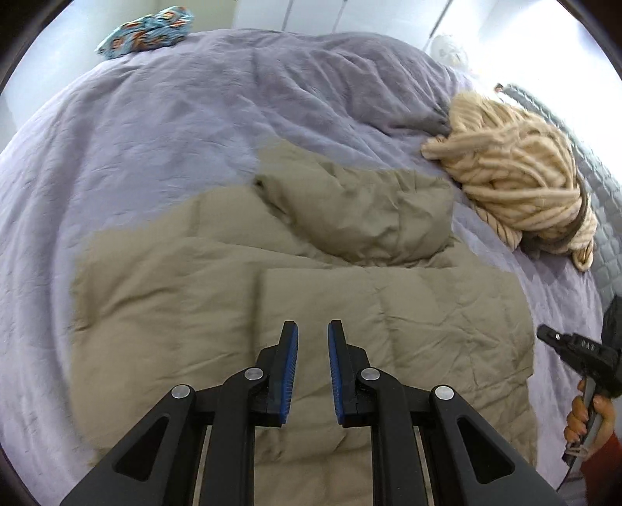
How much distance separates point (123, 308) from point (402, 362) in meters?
0.205

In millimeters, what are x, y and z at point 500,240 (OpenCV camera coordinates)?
(368, -48, 366)

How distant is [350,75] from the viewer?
0.404 metres

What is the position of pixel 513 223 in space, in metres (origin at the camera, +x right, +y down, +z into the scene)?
(0.397, -0.083, 0.349)

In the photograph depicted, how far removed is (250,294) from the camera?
162 millimetres

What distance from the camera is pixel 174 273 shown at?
14.8cm

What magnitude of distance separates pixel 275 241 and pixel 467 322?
197 mm

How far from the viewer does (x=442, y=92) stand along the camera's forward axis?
47.5cm

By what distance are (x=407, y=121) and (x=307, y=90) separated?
233 mm

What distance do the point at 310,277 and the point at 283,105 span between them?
13.34 inches

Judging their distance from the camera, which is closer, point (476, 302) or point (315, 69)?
point (476, 302)

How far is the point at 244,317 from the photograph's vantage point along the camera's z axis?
155 millimetres

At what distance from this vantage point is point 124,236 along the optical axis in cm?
14.5

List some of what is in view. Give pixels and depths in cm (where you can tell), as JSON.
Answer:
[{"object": "khaki quilted jacket", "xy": [296, 294], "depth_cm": 17.2}, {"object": "cream chunky-knit throw", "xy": [517, 180]}, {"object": "lavender bedspread", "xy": [135, 136], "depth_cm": 23.7}, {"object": "blue patterned cloth", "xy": [148, 32]}]

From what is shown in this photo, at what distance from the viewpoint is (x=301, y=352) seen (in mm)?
156

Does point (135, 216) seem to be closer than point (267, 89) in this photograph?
Yes

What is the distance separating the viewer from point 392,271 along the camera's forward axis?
20.9cm

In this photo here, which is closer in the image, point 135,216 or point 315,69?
point 135,216
